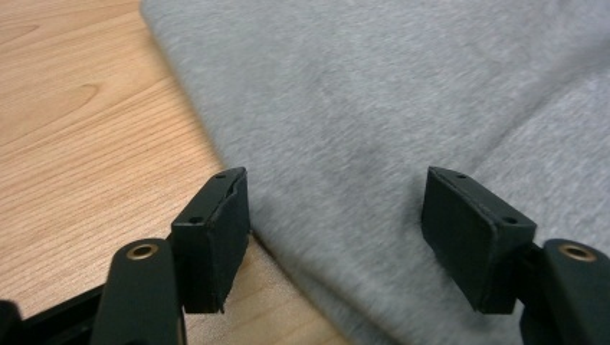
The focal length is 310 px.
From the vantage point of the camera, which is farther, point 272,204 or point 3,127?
point 3,127

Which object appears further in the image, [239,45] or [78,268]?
[239,45]

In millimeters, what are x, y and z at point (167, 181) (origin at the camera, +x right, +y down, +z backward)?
(-52, 3, -118)

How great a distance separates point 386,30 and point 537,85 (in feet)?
0.234

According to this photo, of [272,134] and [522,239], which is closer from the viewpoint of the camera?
[522,239]

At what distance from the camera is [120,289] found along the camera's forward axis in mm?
55

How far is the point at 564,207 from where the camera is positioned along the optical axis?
9.5cm

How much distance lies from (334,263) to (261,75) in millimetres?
86

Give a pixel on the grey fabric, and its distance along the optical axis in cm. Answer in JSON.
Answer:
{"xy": [374, 94], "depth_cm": 12.5}

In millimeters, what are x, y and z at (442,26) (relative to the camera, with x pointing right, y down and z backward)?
(71, -76, -160)

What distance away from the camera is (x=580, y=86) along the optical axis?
0.133 m

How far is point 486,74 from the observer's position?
0.138 m

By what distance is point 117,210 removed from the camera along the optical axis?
0.367 feet

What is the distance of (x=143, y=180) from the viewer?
11.8cm

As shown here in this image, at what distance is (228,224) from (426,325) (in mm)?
56

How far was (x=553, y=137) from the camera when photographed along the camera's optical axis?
112 mm

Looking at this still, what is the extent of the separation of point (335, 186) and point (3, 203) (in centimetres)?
12.0

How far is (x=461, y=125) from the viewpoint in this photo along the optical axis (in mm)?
116
